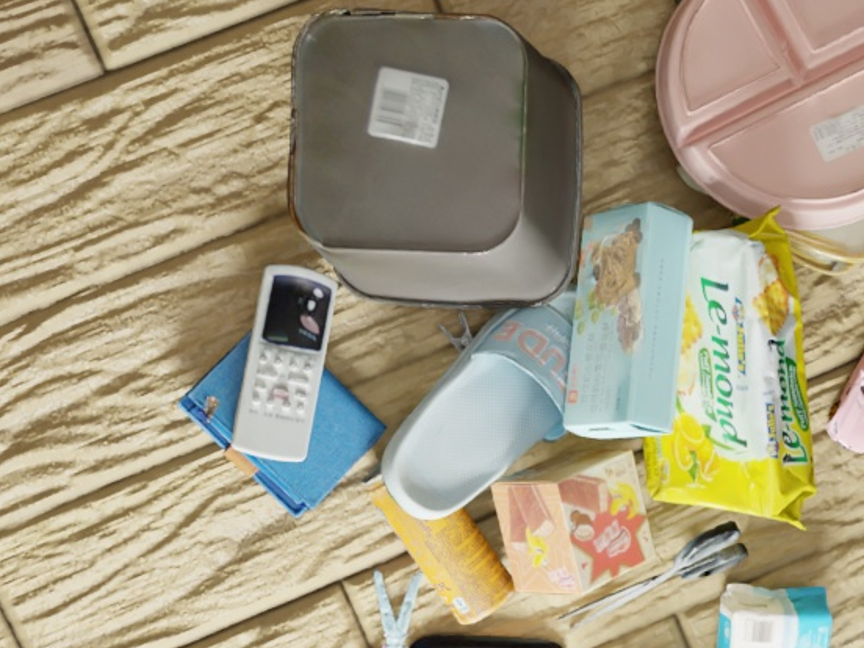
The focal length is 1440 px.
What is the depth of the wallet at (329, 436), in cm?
113.5
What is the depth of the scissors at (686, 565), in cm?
120.1
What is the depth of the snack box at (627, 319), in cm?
109.6
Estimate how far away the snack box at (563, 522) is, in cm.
115.3
